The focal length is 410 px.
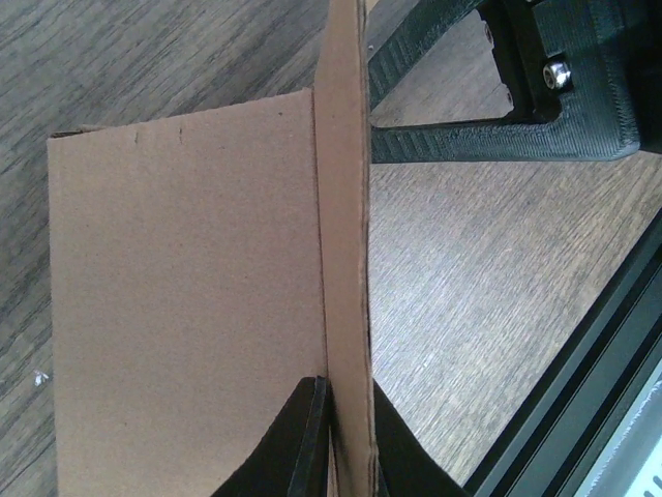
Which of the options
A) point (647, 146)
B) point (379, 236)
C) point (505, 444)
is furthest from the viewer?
point (505, 444)

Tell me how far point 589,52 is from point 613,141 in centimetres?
2.1

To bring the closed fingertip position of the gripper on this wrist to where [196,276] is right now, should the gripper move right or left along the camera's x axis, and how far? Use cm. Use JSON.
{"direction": "left", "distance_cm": 3.6}

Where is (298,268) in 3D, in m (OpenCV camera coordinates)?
(-0.008, 0.004, 0.092)

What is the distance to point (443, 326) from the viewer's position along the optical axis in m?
0.218

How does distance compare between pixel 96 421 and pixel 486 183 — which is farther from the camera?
pixel 486 183

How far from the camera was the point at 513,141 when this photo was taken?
0.105m

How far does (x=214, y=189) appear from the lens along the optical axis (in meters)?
0.100

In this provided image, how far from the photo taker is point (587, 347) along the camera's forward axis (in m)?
0.242

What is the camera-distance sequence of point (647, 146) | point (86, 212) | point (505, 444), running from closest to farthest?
point (647, 146)
point (86, 212)
point (505, 444)

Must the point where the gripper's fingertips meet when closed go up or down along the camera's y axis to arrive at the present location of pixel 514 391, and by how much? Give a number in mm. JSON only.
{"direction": "down", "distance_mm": 45}

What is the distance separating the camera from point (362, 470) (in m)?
0.066

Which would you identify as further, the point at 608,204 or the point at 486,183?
the point at 608,204

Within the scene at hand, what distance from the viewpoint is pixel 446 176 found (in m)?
0.218

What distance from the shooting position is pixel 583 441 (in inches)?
9.50

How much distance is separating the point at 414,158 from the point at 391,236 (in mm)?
95

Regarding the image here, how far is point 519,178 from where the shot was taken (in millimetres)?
230

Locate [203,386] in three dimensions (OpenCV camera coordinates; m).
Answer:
(-0.034, 0.035, 0.104)

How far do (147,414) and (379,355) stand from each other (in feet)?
0.400

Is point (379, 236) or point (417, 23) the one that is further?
point (379, 236)

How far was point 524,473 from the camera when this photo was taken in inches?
9.07

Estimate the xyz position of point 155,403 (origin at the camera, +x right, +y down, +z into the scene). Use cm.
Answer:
(-5.0, 4.2, 11.1)

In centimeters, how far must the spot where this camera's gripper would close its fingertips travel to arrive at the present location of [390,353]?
11.9

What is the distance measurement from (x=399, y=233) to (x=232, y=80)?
11.0 centimetres

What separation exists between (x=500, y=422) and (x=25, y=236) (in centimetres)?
25.3

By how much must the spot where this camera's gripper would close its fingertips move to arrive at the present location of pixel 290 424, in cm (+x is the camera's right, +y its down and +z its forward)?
(-0.8, -0.5, -2.6)
